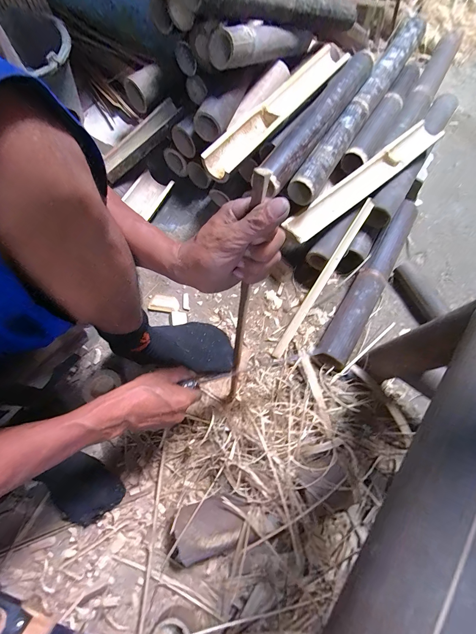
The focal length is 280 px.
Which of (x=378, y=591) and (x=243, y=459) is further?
(x=243, y=459)

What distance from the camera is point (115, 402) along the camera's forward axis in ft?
1.131

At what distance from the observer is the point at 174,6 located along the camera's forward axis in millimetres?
531

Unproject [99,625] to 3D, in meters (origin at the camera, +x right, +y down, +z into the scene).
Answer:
(-0.214, 0.479, 0.429)

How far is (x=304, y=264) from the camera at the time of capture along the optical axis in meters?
0.685

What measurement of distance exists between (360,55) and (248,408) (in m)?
0.846

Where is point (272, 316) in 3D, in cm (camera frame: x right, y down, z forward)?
(8.0, 0.0, 65.3)

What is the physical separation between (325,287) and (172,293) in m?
0.372

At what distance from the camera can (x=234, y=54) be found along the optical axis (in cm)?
53.1

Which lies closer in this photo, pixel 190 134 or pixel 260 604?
pixel 260 604

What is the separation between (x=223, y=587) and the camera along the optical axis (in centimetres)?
45.2

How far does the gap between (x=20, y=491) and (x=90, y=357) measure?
0.252 metres

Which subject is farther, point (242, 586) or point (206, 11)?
point (206, 11)

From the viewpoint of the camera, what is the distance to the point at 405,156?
2.057ft

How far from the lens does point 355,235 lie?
626mm

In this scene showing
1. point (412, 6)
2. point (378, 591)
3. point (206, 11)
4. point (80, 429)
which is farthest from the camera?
point (412, 6)

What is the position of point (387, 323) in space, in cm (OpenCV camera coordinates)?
(34.4, 1.4, 63.8)

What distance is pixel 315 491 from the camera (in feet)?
1.479

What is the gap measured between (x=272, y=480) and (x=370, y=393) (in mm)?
248

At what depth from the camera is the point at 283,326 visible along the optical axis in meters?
0.636

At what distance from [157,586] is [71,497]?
0.664 feet

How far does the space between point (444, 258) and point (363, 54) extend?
1.729 ft

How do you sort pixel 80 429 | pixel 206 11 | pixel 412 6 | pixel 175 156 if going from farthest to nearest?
pixel 412 6 > pixel 175 156 > pixel 206 11 > pixel 80 429
